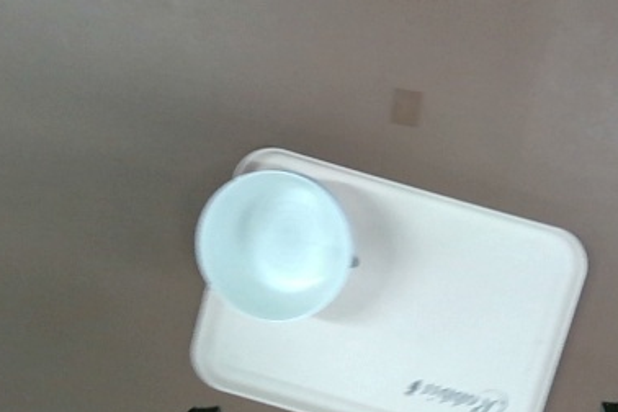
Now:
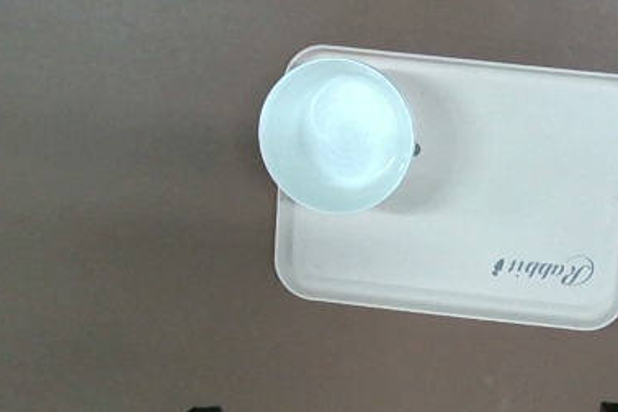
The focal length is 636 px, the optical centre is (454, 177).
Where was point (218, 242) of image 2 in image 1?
[140, 318]
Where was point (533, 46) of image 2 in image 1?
[482, 185]
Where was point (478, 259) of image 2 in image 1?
[394, 377]
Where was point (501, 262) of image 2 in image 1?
[416, 383]
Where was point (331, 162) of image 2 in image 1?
[267, 262]
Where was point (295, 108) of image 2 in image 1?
[240, 208]
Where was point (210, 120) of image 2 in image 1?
[155, 197]
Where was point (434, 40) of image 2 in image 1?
[389, 161]
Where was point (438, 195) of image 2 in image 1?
[367, 309]
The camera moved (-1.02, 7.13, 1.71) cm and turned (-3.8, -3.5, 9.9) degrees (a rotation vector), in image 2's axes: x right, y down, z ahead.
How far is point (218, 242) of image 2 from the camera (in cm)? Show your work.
In image 1: (140, 318)
Lens distortion: small
Corrected for the turn = (140, 318) rotated by (3.8, 3.5, -9.9) degrees = (215, 318)
Disparity in y = 318 - 242 = 76 px
Pixels from centre = 318 - 177 = 141 px
Depth = (focal length * move down - pixels from centre * move ahead) / disparity = (636 * 7.13 - 141 * 1.71) / 76 = (4534.68 - 241.11) / 76 = 4293.57 / 76 = 56.5 cm
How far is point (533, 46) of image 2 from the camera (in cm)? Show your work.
In image 1: (482, 185)
Lens distortion: small
Corrected for the turn = (482, 185) rotated by (3.8, 3.5, -9.9) degrees = (518, 135)
Disparity in y = 135 - 46 = 89 px
Pixels from centre = 135 - 177 = -42 px
Depth = (focal length * move down - pixels from centre * move ahead) / disparity = (636 * 7.13 - (-42) * 1.71) / 89 = (4534.68 - (-71.82)) / 89 = 4606.5 / 89 = 51.8 cm
